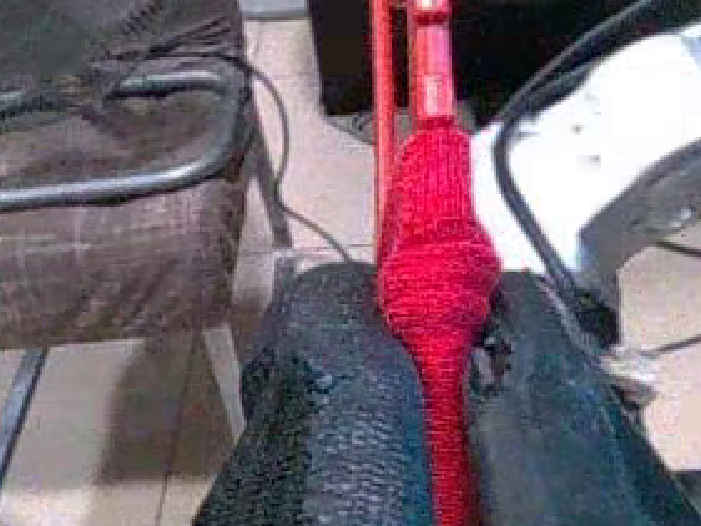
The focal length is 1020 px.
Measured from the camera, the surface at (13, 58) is 101 cm away.
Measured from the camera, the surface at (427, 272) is 9 cm away.
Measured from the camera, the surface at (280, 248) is 149 cm away.
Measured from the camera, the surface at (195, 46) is 118 cm away.
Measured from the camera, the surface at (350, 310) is 8 cm away.
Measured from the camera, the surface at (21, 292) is 103 cm away.
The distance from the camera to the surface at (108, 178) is 104 cm.
